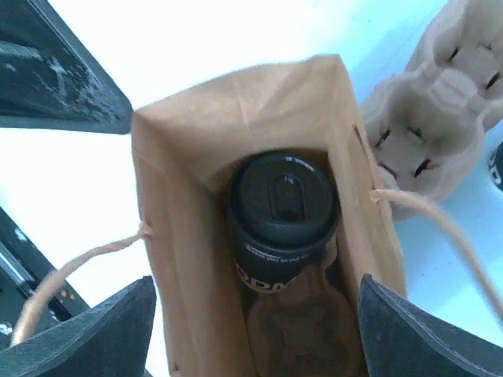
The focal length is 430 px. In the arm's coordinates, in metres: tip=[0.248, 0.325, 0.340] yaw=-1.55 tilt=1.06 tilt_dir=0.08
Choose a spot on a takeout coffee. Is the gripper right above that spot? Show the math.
Takeout coffee: at (282, 216)
Where the gripper would land: (286, 303)
Offset right in the picture ~ 0.002 m
Offset up in the picture ~ 0.060 m
Picture right, in the arm's axes = (cos(yaw), sin(yaw)) = (cos(-1.55), sin(-1.55)) = (0.021, -1.000)
Picture up, in the arm's axes = (-sin(yaw), cos(yaw)) = (1.000, 0.021)
Move = offset right * picture right + offset up * picture up = 0.002 * (0.021, -1.000) + 0.060 * (1.000, 0.021) = (0.060, -0.001) m
Target = tip + move = (0.248, 0.325) + (0.060, -0.001) = (0.308, 0.324) m
Length of the move = sqrt(0.060**2 + (-0.001)**2) = 0.060 m
Lined up (within 0.02 m)? 0.060 >= 0.02, so no
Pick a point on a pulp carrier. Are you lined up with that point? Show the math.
Pulp carrier: at (302, 340)
Where the gripper would land: (286, 303)
Offset right in the picture ~ 0.015 m
Offset up in the picture ~ -0.037 m
Picture right, in the arm's axes = (cos(yaw), sin(yaw)) = (cos(-1.55), sin(-1.55)) = (0.021, -1.000)
Picture up, in the arm's axes = (-sin(yaw), cos(yaw)) = (1.000, 0.021)
Move = offset right * picture right + offset up * picture up = 0.015 * (0.021, -1.000) + (-0.037) * (1.000, 0.021) = (-0.037, -0.016) m
Target = tip + move = (0.248, 0.325) + (-0.037, -0.016) = (0.211, 0.309) m
Length of the move = sqrt((-0.037)**2 + (-0.016)**2) = 0.040 m
Lined up (within 0.02 m)? 0.040 >= 0.02, so no
